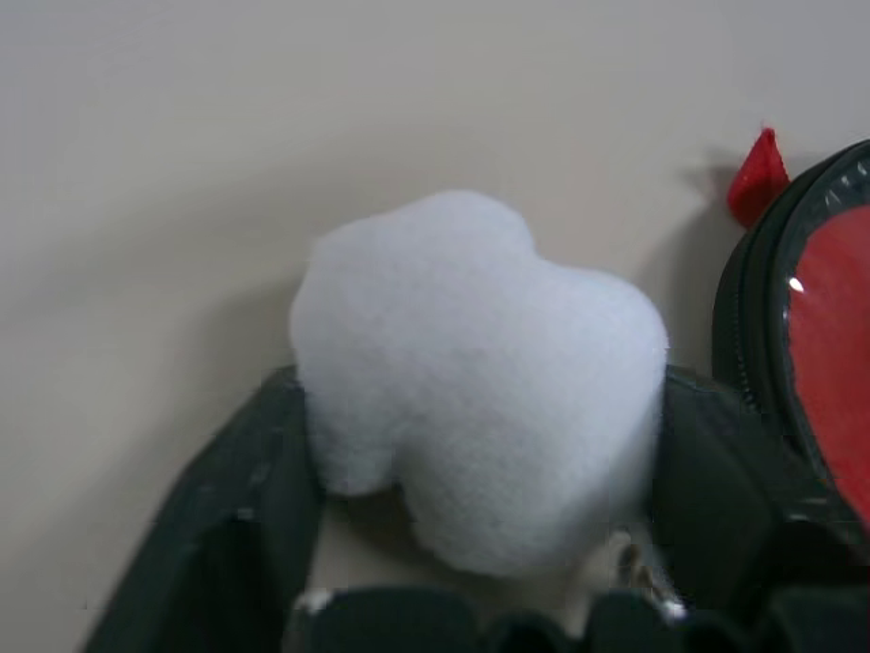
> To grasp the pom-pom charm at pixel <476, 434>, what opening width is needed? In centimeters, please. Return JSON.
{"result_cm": 4.3}
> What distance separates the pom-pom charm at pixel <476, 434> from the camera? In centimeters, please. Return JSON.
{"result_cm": 7.5}
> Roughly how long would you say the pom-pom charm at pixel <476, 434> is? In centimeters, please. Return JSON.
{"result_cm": 6.3}
